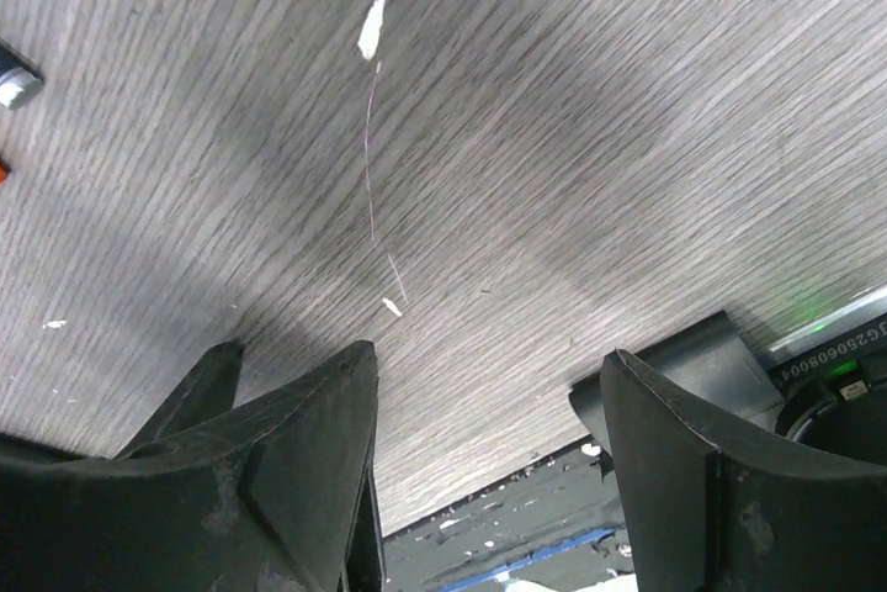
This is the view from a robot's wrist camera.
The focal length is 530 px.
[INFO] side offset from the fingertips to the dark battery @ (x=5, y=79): 0.112 metres left
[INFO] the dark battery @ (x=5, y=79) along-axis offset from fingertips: 0.035 metres
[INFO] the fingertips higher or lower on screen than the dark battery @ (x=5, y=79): lower
